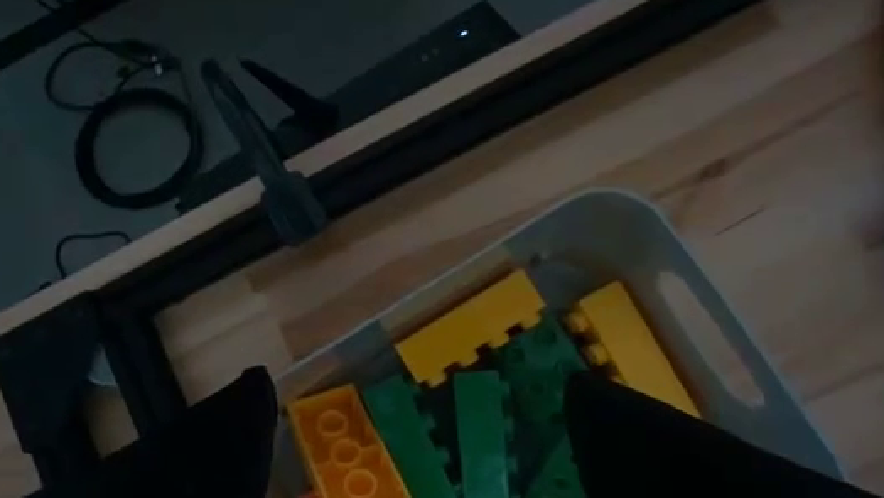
Sliding the orange-yellow brick at (355, 476) away from the yellow brick at (505, 306)? Push it right or left, as the camera sees it?
Answer: left
If you cropped rows off the bottom of the photo one at a time, which of the orange-yellow brick at (355, 476) or the yellow brick at (505, 306) would disappear first?
Answer: the orange-yellow brick
Suppose the yellow brick at (505, 306) stays put and the orange-yellow brick at (355, 476) gets nudged away from it. Seen from the camera, does the orange-yellow brick at (355, 476) slide left or right?
Answer: left
Which has less clearance from the photo's bottom edge, the orange-yellow brick at (355, 476) or the yellow brick at (505, 306)?
Answer: the orange-yellow brick
